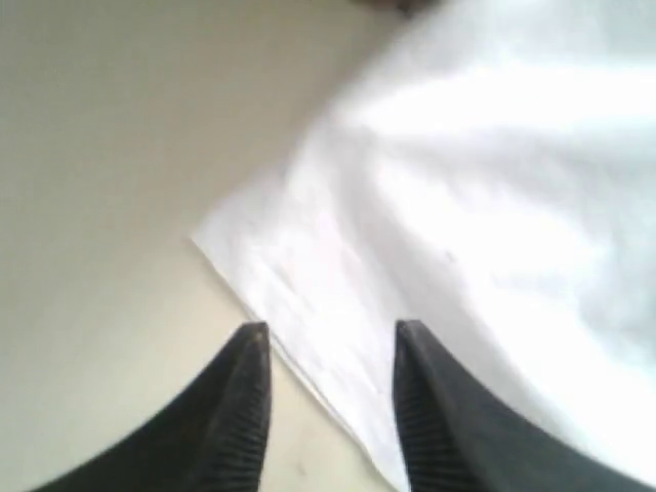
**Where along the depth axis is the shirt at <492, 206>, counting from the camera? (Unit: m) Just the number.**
0.180

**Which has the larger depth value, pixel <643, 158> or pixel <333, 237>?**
pixel <333, 237>

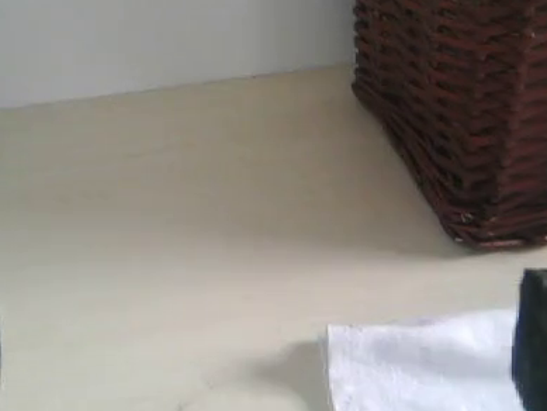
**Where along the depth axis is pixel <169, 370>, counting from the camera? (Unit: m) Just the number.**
0.410

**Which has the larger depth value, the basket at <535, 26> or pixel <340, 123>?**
pixel <340, 123>

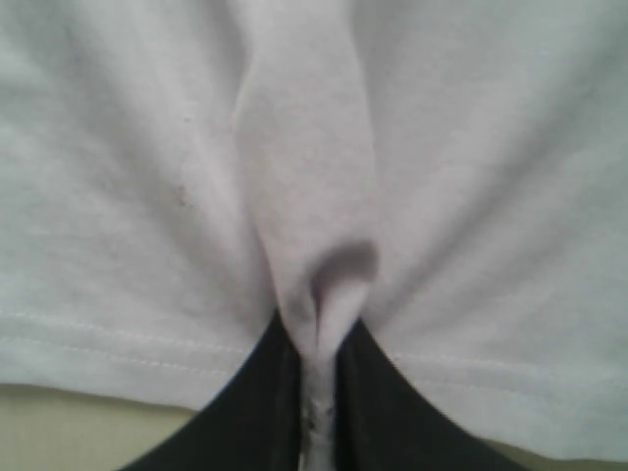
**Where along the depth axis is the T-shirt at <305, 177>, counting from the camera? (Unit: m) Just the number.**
0.114

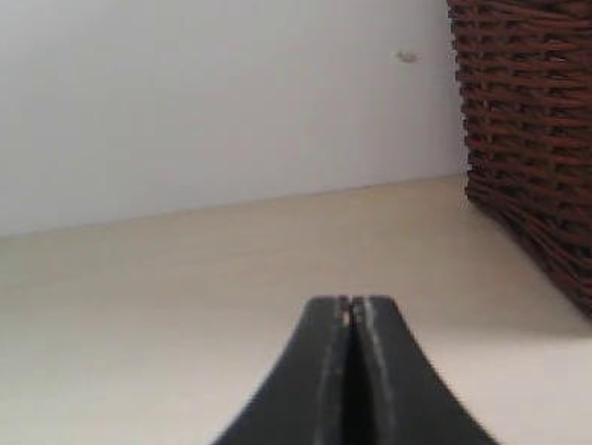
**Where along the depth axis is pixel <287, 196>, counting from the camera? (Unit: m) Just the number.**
0.717

